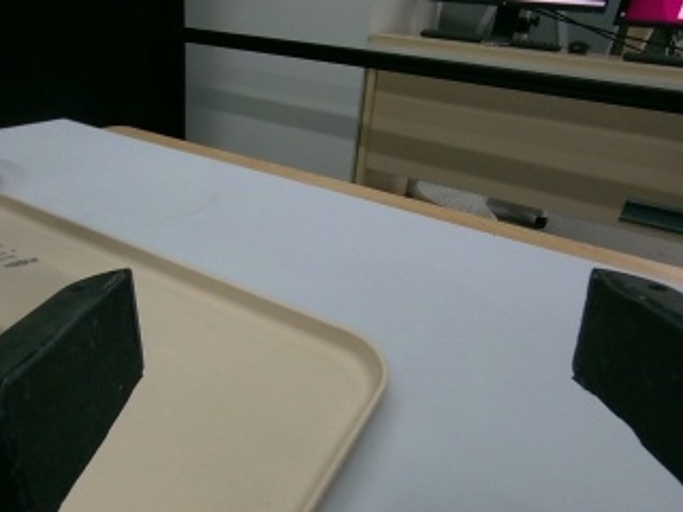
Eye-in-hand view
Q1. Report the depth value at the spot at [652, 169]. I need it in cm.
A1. Depth: 118.0 cm.

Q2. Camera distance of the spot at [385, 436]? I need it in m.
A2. Around 0.210 m.

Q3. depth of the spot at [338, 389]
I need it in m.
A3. Looks like 0.229 m.

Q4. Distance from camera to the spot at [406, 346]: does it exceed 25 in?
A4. no

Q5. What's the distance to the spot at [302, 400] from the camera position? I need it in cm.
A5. Looks like 22.0 cm.

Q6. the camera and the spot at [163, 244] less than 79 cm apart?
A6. yes

